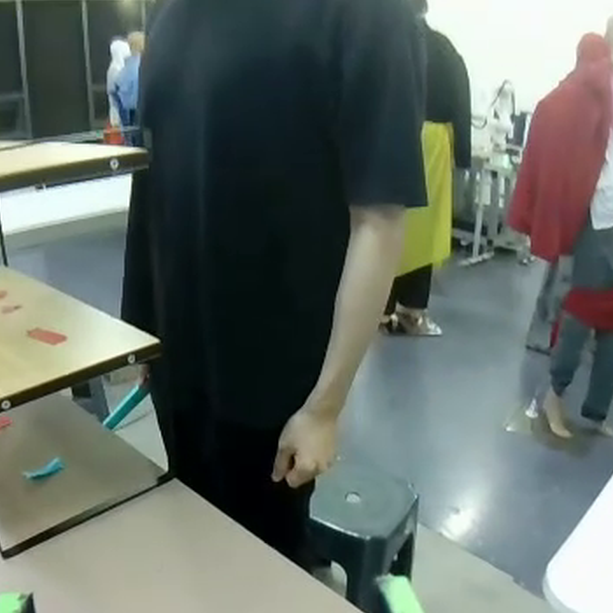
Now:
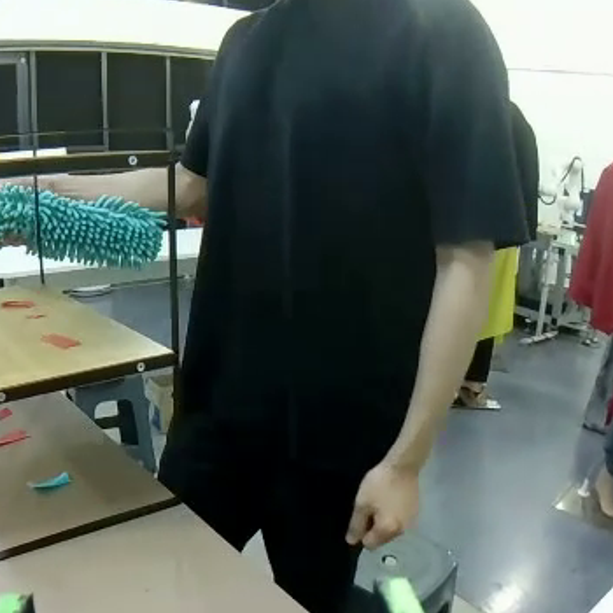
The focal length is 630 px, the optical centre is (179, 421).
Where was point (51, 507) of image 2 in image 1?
[51, 495]
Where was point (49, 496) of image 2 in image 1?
[47, 484]
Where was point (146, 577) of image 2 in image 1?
[157, 557]
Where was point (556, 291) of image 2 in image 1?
[490, 212]
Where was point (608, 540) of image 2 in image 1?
[560, 459]
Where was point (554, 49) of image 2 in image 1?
out of view
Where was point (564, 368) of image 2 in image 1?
[503, 288]
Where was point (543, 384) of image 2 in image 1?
[483, 306]
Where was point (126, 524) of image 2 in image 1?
[127, 505]
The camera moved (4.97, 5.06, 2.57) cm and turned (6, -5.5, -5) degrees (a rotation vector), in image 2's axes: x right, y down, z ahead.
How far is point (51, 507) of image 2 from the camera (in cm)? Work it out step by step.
Match in image 1: (51, 495)
Lens distortion: small
Without the rotation = (51, 495) rotated by (-6, 5.5, 5) degrees = (102, 552)
Disparity in x = 102 - 51 = 51 px
Pixels from centre = 102 - 179 = -77 px
Depth = (focal length * move right - pixels from centre * move ahead) / disparity = (630 * 4.97 - (-77) * 2.57) / 51 = (3131.1 - (-197.89)) / 51 = 3328.99 / 51 = 65.3 cm
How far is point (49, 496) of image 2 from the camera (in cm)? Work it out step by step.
Match in image 1: (47, 484)
Lens distortion: small
Without the rotation = (47, 484) rotated by (-6, 5.5, 5) degrees = (100, 541)
Disparity in x = 100 - 49 = 51 px
Pixels from centre = 100 - 179 = -79 px
Depth = (focal length * move right - pixels from centre * move ahead) / disparity = (630 * 4.97 - (-79) * 2.57) / 51 = (3131.1 - (-203.03)) / 51 = 3334.13 / 51 = 65.4 cm
